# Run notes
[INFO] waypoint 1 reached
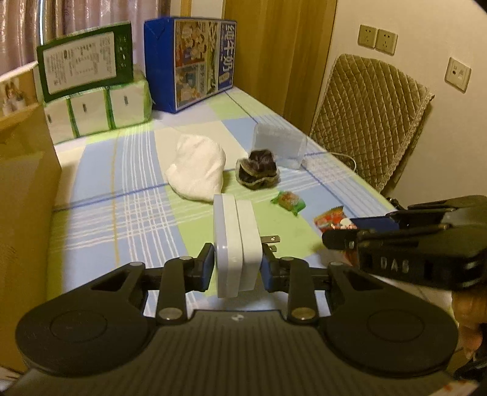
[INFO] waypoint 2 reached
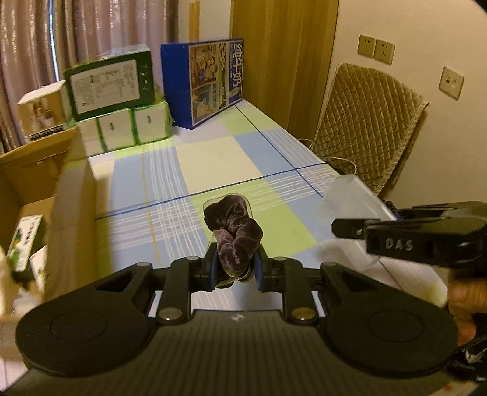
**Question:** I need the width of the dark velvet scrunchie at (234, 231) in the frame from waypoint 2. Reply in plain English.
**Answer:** Measured across, the dark velvet scrunchie at (234, 231) in the frame from waypoint 2 comes to 0.030 m.

